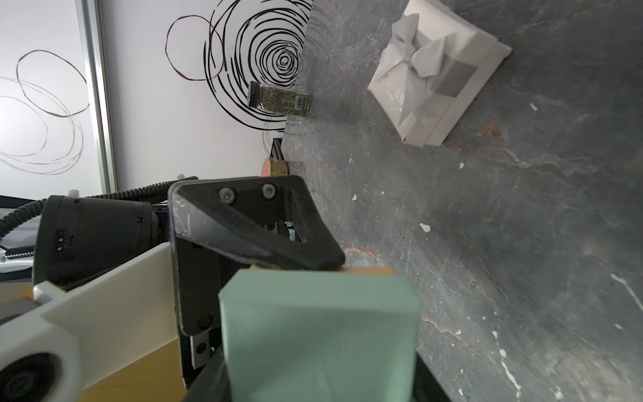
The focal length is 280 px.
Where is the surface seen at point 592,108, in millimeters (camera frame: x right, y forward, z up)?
(128, 132, 41)

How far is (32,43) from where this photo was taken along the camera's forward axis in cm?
49.3

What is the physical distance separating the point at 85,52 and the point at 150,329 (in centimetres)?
60.0

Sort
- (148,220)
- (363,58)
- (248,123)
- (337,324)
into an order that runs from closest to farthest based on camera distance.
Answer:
1. (337,324)
2. (148,220)
3. (363,58)
4. (248,123)

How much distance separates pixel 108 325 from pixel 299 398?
10.0cm

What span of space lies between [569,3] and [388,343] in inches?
7.22

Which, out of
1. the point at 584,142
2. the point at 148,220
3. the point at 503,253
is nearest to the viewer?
the point at 584,142

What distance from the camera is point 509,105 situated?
0.552ft

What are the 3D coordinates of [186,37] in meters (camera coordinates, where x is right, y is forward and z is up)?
(-0.277, 0.552, 0.312)

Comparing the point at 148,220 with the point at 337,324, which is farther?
the point at 148,220

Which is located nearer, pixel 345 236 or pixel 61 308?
pixel 61 308

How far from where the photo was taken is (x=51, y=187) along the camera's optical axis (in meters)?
0.642

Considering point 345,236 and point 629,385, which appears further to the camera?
point 345,236

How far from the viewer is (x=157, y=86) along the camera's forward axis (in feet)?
1.920

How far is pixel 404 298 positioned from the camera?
2.71 inches

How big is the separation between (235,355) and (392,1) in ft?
1.065

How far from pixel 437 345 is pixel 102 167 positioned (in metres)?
0.735

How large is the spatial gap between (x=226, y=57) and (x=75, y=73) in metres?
0.293

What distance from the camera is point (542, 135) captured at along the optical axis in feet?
0.497

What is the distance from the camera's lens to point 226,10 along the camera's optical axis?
0.546 metres

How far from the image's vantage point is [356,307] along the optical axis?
2.63 inches

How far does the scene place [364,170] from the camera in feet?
1.038

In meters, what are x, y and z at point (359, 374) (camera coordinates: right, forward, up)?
(0.009, 0.070, -0.039)
